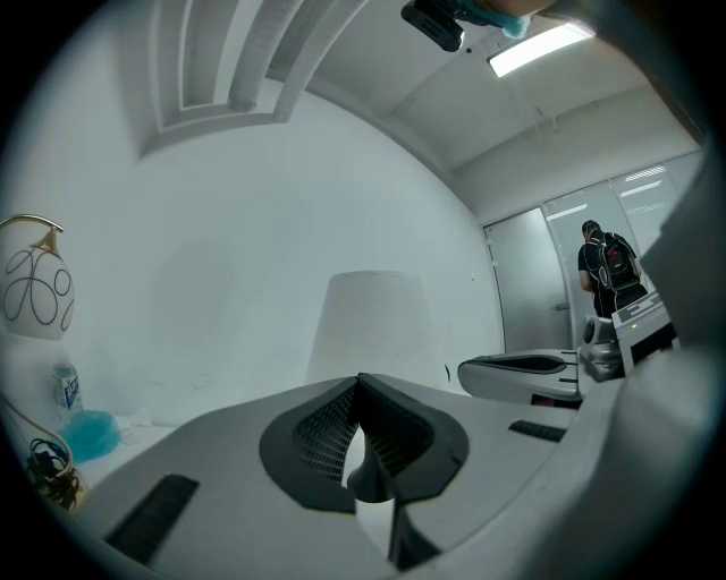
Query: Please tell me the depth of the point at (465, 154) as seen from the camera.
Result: 171.2 centimetres from the camera.
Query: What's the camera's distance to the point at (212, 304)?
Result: 36.0 centimetres, roughly.
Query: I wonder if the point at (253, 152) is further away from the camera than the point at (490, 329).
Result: no
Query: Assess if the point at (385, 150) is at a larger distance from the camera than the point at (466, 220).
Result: no
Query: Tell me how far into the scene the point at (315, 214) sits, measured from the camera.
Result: 58.1 centimetres or so.
